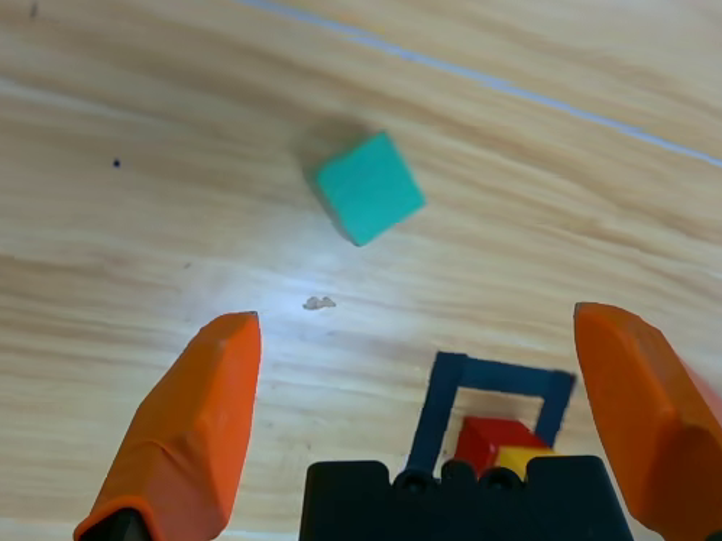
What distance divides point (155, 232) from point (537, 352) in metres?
0.234

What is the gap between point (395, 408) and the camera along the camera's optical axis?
338mm

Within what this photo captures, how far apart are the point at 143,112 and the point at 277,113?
0.062 m

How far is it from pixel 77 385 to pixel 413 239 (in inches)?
7.55

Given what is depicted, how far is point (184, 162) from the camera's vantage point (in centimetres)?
28.4

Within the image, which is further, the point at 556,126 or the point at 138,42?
the point at 556,126

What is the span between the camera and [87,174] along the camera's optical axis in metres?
0.275

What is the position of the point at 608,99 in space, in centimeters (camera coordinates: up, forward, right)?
(10.0, 32.9, 14.4)

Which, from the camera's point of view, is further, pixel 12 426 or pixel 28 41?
pixel 12 426

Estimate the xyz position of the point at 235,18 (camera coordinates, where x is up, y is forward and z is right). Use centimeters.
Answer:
(11.9, 27.6, -5.9)

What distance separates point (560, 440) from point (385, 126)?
9.29 inches

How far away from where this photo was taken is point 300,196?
30.0 centimetres

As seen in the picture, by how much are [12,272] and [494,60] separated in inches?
10.47

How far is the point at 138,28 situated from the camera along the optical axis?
0.268 m

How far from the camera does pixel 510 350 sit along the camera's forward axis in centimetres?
34.9

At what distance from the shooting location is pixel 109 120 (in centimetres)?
27.3

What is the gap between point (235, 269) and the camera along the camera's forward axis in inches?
11.80

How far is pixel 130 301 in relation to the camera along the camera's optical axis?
0.291m

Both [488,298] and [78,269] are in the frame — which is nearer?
[78,269]

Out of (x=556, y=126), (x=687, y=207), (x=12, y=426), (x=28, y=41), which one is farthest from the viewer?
(x=687, y=207)

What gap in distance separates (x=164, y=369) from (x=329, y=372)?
89 mm

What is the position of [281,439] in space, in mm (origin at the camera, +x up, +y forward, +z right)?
(-97, 325, -46)

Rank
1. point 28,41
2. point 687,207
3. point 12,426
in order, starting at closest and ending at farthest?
point 28,41 < point 12,426 < point 687,207
